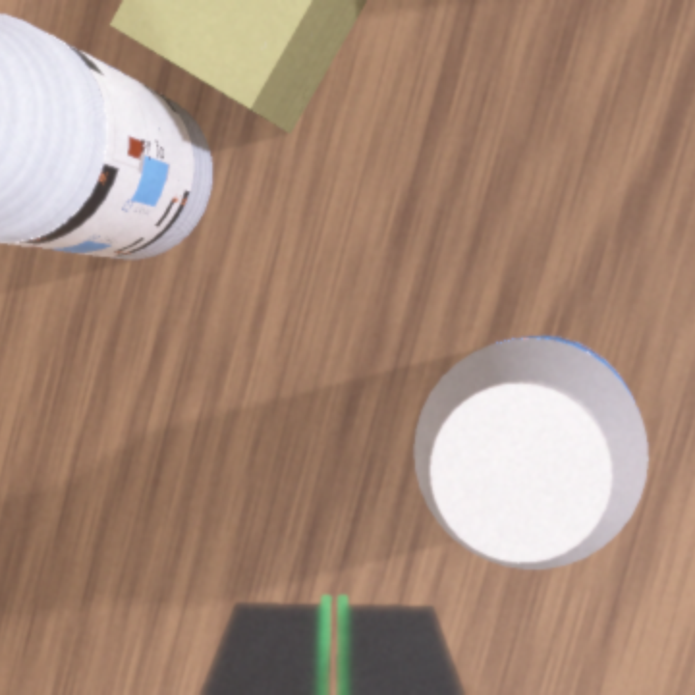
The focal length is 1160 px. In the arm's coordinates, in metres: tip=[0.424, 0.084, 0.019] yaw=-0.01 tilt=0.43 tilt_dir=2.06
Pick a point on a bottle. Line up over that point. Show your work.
Bottle: pixel (531, 452)
Spot straight below the gripper: (461, 500)
Gap right in the picture ≈ 0.011 m
Gap up in the picture ≈ 0.008 m
Picture right, in the arm's axes = (cos(yaw), sin(yaw)) = (cos(-0.01), sin(-0.01)) = (1.000, -0.010)
Picture up, in the arm's axes = (-sin(yaw), cos(yaw)) = (0.010, 1.000)
Move = gap right × picture right + gap up × picture up = 0.011 × (1.000, -0.010) + 0.008 × (0.010, 1.000) = (0.011, 0.008) m
New position = tip + move = (0.424, 0.084) + (0.011, 0.008) = (0.435, 0.092) m
Length of the move = √(0.011² + 0.008²) = 0.014 m
Lined up to begin with (within 0.02 m)? 0.014 < 0.02, so yes
